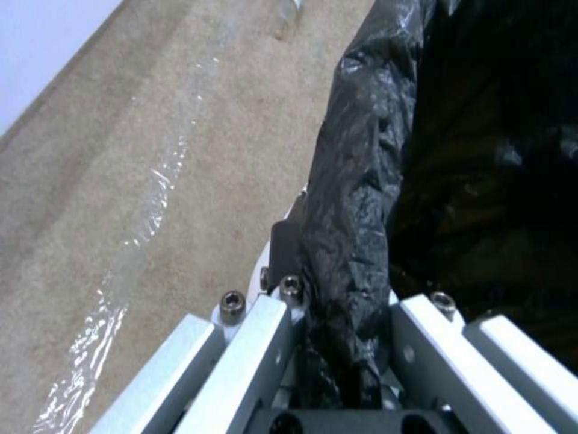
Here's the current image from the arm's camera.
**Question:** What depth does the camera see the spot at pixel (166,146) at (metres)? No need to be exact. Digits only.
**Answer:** 0.56

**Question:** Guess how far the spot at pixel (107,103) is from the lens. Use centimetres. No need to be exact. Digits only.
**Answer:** 57

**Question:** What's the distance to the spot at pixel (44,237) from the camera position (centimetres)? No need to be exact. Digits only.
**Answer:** 45

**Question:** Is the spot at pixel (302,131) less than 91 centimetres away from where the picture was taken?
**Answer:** yes

